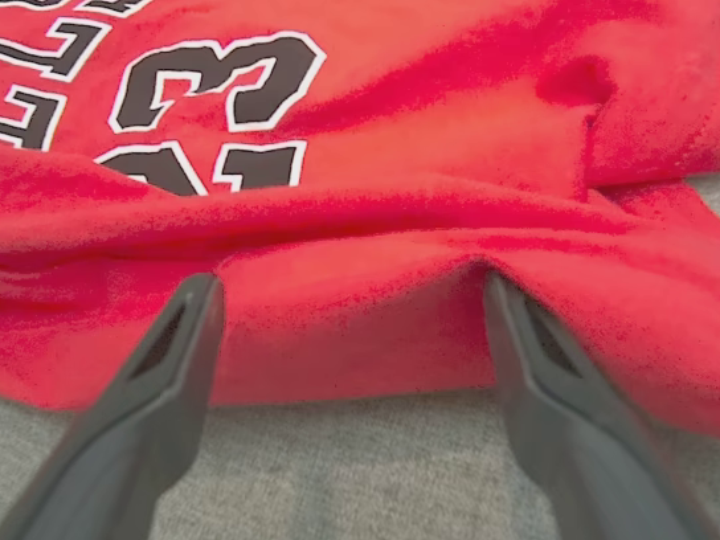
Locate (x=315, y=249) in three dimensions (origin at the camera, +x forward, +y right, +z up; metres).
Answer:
(0.151, -0.010, 0.005)

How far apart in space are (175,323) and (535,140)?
0.106m

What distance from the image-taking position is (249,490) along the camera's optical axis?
159 millimetres

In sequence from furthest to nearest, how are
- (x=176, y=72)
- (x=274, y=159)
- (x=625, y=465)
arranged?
(x=176, y=72), (x=274, y=159), (x=625, y=465)

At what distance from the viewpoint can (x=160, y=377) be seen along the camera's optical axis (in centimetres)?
8.5

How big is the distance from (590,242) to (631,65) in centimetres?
5.9

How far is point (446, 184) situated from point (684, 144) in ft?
0.197

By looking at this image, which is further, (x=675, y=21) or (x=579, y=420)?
(x=675, y=21)

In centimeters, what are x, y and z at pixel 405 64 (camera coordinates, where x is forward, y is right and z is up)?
(19.5, 1.4, 6.2)

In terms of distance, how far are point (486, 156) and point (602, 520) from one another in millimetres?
111

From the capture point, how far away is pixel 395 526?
147 mm

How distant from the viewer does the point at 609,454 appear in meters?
0.077

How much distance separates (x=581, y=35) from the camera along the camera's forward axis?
0.176 meters

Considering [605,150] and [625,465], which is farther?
[605,150]

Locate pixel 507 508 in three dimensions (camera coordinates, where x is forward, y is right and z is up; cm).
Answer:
(14.3, 3.1, -5.1)

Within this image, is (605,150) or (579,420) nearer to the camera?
(579,420)

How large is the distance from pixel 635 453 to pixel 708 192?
0.376ft

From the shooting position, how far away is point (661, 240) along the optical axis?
0.424ft

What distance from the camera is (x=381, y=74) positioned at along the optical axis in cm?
19.8

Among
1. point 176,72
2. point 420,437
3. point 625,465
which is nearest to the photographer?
point 625,465

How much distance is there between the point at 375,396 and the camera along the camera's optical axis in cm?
16.1

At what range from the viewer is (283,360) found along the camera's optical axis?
5.53 inches
